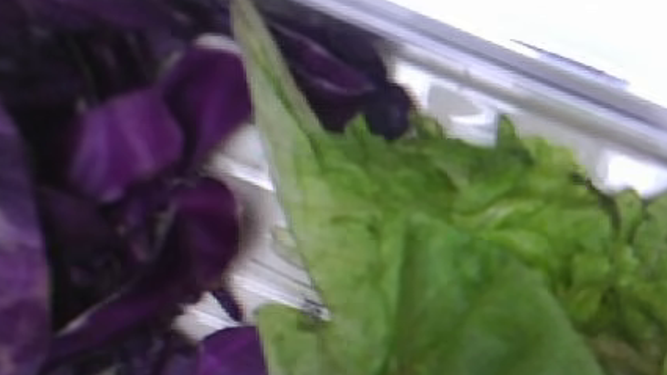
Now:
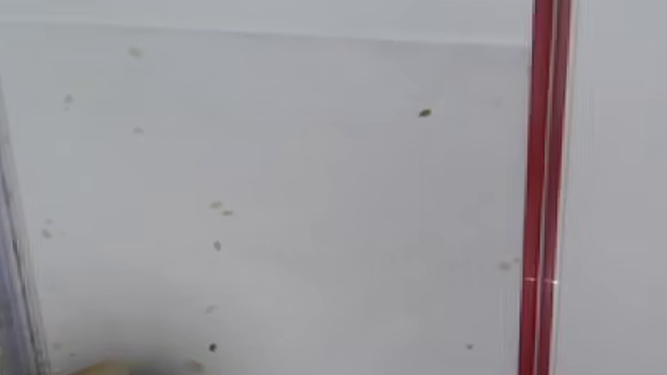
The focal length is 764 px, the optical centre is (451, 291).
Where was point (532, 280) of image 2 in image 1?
out of view
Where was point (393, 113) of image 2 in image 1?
out of view
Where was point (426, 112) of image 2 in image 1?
out of view
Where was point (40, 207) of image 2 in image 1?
out of view
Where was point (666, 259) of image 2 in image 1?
out of view
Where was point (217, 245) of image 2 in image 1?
out of view
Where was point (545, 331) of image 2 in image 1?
out of view
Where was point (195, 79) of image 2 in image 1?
out of view
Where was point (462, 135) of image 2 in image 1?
out of view
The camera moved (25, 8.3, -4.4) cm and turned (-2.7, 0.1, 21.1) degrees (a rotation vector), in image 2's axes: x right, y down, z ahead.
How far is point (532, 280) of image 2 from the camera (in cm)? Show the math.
In image 1: out of view, so can't triangulate
Depth by eye ≈ 23.9 cm
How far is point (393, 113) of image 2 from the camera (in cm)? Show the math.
In image 1: out of view, so can't triangulate
Depth by eye ≈ 22.2 cm
